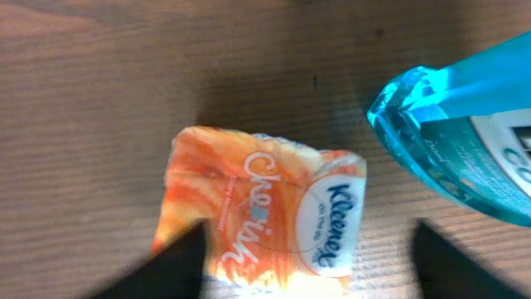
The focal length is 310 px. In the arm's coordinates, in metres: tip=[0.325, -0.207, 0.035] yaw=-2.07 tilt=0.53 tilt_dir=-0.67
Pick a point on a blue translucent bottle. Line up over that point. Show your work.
Blue translucent bottle: pixel (520, 122)
Going straight down, the gripper lands at: (299, 229)
Error right in the picture ≈ 0.041 m
Error up in the picture ≈ 0.034 m
Picture right, in the arm's axes = (cos(yaw), sin(yaw)) = (cos(-2.07), sin(-2.07)) = (-0.479, -0.878)
Picture up, in the arm's axes = (-sin(yaw), cos(yaw)) = (0.878, -0.479)
Move = error right · picture right + error up · picture up = 0.041 · (-0.479, -0.878) + 0.034 · (0.878, -0.479) = (0.010, -0.052) m
New position = tip + move = (0.325, -0.207) + (0.010, -0.052) = (0.335, -0.259) m
Length of the move = √(0.010² + (-0.052)²) = 0.053 m
Lined up to begin with (within 0.02 m)? 0.053 ≥ 0.02, so no
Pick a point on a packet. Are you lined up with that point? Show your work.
Packet: pixel (276, 190)
Going straight down, the gripper lands at: (299, 229)
Error right in the picture ≈ -0.008 m
Error up in the picture ≈ 0.013 m
Picture right, in the arm's axes = (cos(yaw), sin(yaw)) = (cos(-2.07), sin(-2.07)) = (-0.479, -0.878)
Picture up, in the arm's axes = (-sin(yaw), cos(yaw)) = (0.878, -0.479)
Move = error right · picture right + error up · picture up = -0.008 · (-0.479, -0.878) + 0.013 · (0.878, -0.479) = (0.015, 0.001) m
New position = tip + move = (0.325, -0.207) + (0.015, 0.001) = (0.340, -0.206) m
Length of the move = √(0.015² + 0.001²) = 0.015 m
Lined up (within 0.02 m)? 0.015 < 0.02, so yes
